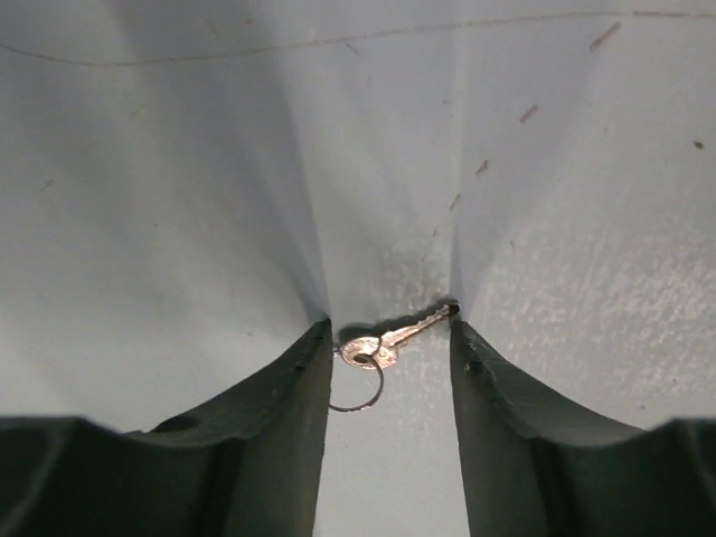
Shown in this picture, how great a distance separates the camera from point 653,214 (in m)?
0.112

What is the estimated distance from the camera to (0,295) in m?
0.152

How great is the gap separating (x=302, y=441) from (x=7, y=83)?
0.094m

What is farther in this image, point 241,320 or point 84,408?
point 84,408

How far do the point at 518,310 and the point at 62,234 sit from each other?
5.03 inches

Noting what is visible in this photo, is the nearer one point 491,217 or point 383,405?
point 491,217

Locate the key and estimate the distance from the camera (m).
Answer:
[402, 333], 0.151 m

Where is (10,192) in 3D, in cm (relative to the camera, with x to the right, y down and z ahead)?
(-8.4, -1.8, 12.3)

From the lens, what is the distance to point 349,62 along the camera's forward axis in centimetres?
9.3

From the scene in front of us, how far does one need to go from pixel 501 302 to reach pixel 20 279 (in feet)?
0.460

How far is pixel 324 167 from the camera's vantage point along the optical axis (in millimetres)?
111

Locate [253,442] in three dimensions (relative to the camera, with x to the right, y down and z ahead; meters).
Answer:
(-0.013, 0.022, 0.062)

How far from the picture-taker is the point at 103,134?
110mm

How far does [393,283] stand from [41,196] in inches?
3.58

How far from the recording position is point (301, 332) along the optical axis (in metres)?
0.156

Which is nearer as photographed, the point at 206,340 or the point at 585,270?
the point at 585,270

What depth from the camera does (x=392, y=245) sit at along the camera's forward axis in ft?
0.414

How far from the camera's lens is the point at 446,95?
96 mm
